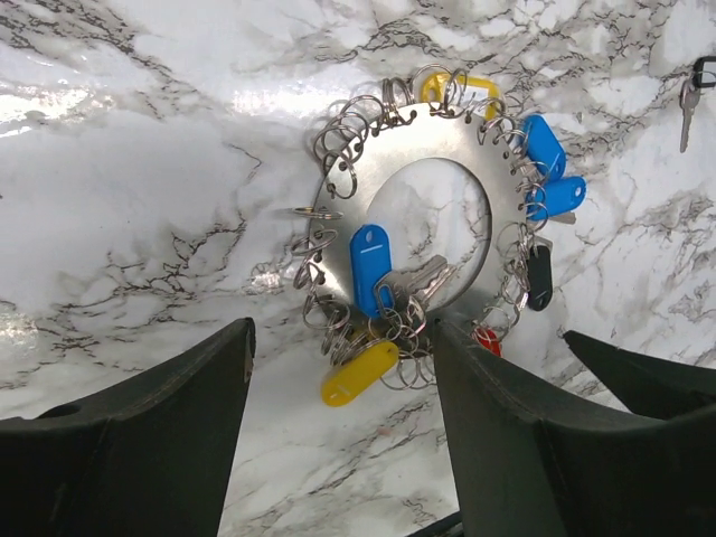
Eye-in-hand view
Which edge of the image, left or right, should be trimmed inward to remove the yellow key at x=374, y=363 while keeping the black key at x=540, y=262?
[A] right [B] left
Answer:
[B]
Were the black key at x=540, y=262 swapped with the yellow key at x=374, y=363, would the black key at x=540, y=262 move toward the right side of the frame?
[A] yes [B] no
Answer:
[B]
